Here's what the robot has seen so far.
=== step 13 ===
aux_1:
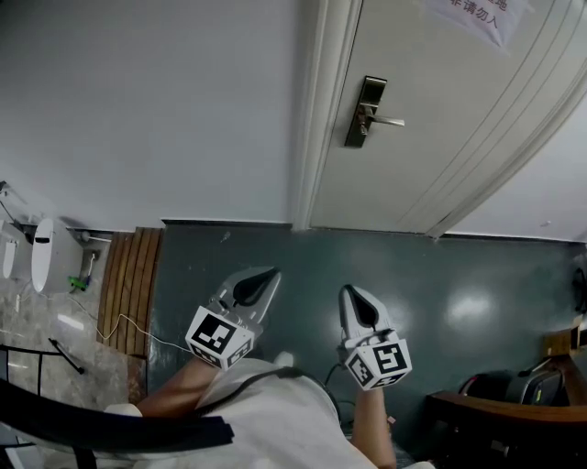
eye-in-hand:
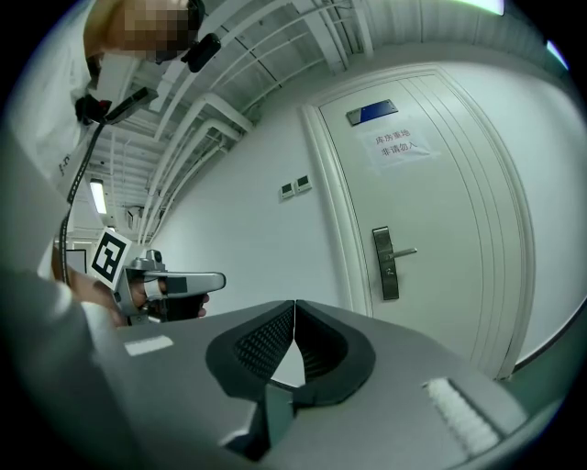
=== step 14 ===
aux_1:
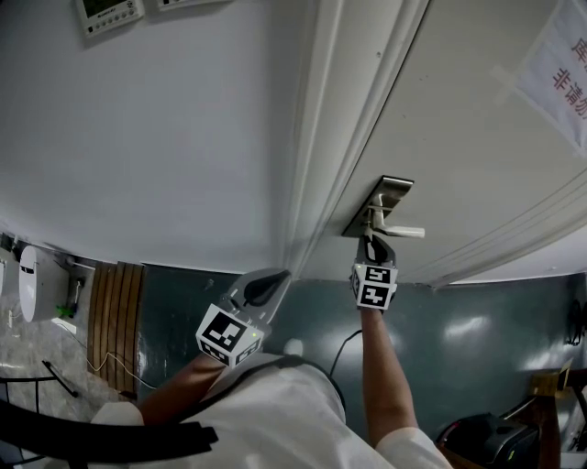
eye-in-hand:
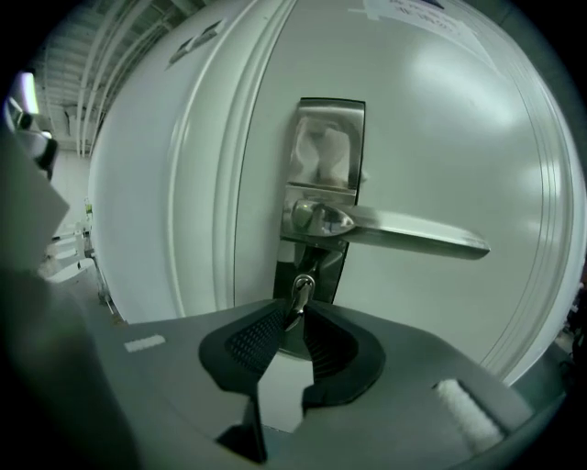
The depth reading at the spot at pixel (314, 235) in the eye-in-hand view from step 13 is 72.6 centimeters.
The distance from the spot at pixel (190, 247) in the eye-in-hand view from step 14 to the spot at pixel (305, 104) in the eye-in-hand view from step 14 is 21.6 centimeters.
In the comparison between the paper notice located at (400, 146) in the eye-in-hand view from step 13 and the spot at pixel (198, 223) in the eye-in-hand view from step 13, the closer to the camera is the paper notice located at (400, 146) in the eye-in-hand view from step 13.
